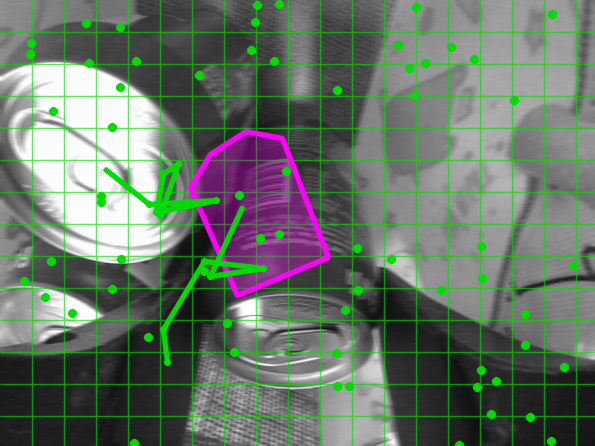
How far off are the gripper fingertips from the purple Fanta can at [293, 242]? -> ~1.8 inches
